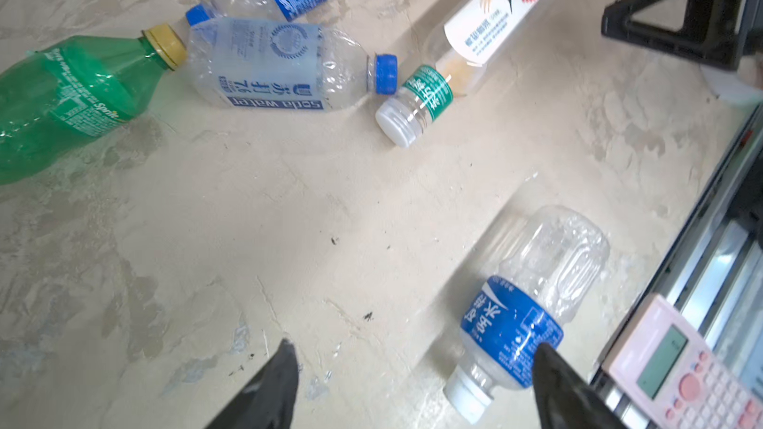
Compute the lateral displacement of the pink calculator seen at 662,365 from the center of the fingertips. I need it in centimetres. Roughly 21.6 centimetres to the right for the pink calculator seen at 662,365.
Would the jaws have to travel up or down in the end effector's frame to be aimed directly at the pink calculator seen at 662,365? In the tool frame, pointing straight at the pink calculator seen at 662,365 requires the gripper to move down.
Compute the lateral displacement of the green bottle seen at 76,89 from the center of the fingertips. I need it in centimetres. Roughly 23.2 centimetres to the left for the green bottle seen at 76,89.
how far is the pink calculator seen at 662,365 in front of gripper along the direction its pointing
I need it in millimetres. About 110 millimetres along the axis.
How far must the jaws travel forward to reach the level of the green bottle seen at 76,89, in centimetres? Approx. 16.3 centimetres.
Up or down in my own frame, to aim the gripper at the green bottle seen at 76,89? For pointing at the green bottle seen at 76,89, the required vertical shift in the gripper frame is up.
